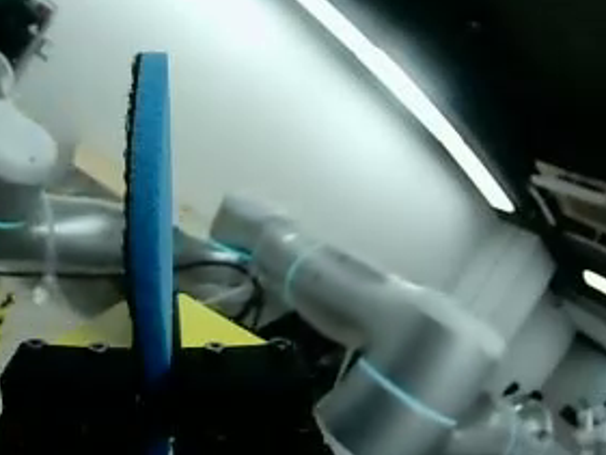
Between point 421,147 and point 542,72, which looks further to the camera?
point 421,147

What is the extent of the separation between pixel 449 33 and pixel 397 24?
57.8 centimetres

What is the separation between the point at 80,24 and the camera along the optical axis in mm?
2498

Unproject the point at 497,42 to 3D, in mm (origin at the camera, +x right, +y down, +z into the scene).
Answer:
(1752, -1411, 3430)

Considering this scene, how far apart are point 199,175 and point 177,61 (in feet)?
2.775

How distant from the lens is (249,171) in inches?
134.73

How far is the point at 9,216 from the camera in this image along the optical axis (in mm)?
397

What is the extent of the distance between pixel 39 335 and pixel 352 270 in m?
2.090

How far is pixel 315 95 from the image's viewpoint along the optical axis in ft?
11.458

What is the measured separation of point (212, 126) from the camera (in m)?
3.165

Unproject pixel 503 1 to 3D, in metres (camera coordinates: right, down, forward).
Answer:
(1.640, -1.532, 2.927)

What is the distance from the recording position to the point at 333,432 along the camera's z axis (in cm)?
38.6

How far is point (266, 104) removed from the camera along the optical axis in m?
3.313

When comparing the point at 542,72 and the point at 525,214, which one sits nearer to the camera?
the point at 542,72

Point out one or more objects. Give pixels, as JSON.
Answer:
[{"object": "insole", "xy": [147, 223]}]

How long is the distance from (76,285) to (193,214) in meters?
0.984

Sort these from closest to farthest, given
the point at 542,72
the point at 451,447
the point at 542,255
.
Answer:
the point at 451,447 < the point at 542,72 < the point at 542,255

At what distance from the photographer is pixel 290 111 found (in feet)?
11.237
